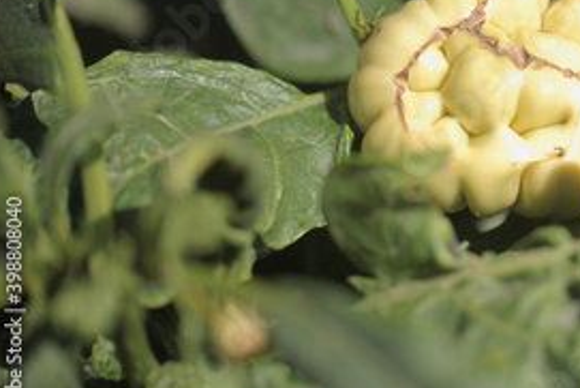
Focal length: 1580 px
Operator: How far is the lobed yellow fruit at 504,93 from the plant stem at 78,103?
[A] 2.4 centimeters
[B] 4.5 centimeters
[C] 8.2 centimeters
Robot: C
